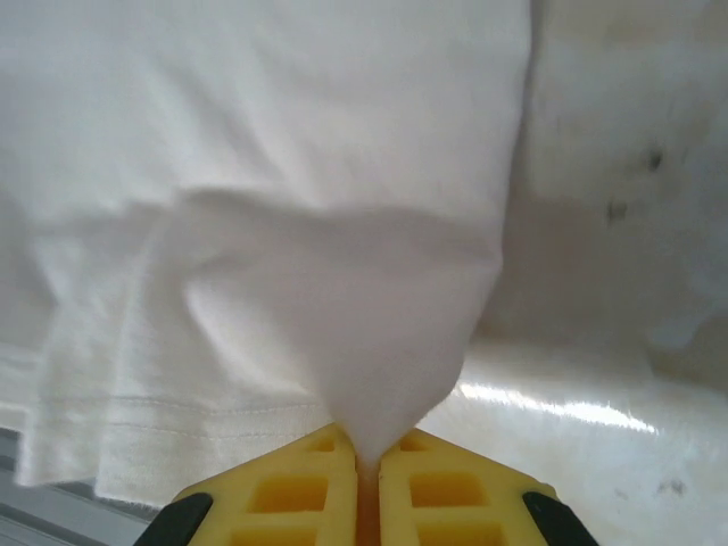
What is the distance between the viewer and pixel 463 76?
0.138 metres

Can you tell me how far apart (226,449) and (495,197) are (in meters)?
0.128

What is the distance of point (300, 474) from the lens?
0.070 metres

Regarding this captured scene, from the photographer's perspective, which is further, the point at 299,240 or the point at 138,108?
the point at 138,108

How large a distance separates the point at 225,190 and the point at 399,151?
67mm

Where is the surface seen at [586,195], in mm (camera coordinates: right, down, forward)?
(67, -25, 134)

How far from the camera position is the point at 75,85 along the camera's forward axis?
18.9cm

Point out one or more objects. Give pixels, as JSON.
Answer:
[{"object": "cloth", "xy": [341, 296]}]

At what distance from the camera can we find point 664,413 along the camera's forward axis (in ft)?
0.443

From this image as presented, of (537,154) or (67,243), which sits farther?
(67,243)

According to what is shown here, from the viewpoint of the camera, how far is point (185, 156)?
0.173 metres

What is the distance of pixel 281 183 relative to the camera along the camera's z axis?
0.515 ft

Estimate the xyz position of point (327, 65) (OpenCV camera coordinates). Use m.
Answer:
(-0.012, -0.070, 0.148)

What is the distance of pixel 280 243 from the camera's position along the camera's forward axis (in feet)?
0.527

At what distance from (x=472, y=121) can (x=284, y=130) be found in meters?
0.064

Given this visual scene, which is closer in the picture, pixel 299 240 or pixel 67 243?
pixel 299 240

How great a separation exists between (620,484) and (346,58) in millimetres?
163

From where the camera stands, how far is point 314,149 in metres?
0.152
